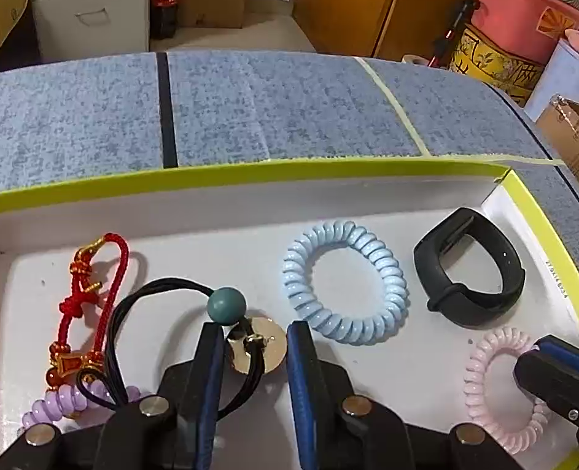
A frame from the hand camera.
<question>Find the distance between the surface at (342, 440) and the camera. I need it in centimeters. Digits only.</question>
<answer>7.3</answer>
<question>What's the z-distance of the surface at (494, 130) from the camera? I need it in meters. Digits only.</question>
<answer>0.271</answer>
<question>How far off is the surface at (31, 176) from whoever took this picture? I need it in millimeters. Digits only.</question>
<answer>154</answer>
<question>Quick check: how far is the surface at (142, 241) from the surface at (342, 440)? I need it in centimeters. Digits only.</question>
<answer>11.0</answer>
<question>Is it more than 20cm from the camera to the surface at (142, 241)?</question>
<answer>nope</answer>
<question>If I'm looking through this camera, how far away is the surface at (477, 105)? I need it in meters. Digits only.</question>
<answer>0.288</answer>
